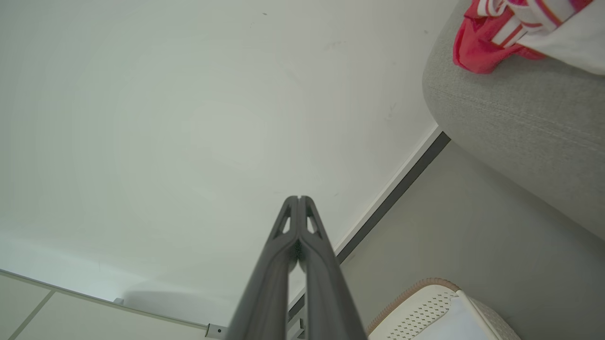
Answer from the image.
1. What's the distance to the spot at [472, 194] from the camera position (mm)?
~552 millimetres
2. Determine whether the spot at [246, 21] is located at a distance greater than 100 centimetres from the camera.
no
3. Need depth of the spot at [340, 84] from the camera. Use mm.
~575 millimetres
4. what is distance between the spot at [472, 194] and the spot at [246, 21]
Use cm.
~65.6 centimetres
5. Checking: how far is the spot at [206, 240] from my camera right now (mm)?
~828 millimetres
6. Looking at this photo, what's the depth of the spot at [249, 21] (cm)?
~49.8 centimetres
